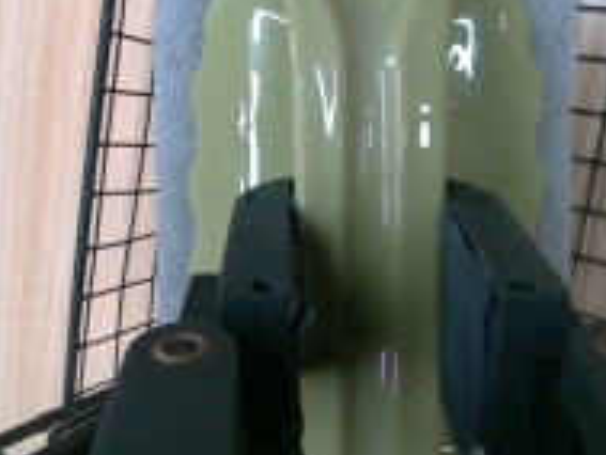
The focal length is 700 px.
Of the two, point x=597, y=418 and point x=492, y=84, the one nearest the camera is point x=597, y=418.
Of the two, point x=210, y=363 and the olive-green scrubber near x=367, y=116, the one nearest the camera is point x=210, y=363.
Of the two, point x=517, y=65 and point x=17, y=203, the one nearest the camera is point x=517, y=65.
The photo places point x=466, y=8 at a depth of 10 centimeters.
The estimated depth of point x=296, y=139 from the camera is 9 centimeters.
